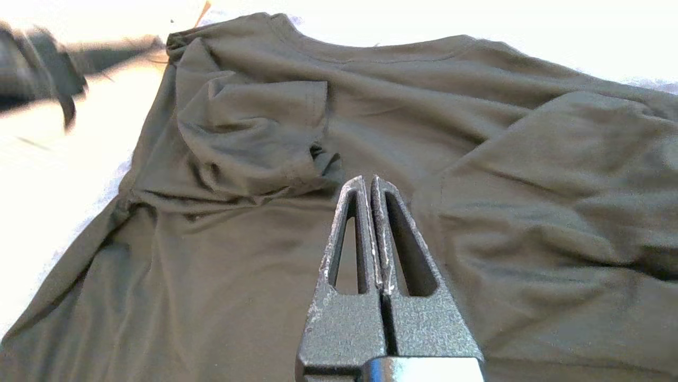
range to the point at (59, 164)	14.9 in
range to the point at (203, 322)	9.7 in
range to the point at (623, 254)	6.9 in
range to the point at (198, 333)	9.6 in
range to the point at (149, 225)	11.5 in
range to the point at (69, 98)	9.0 in
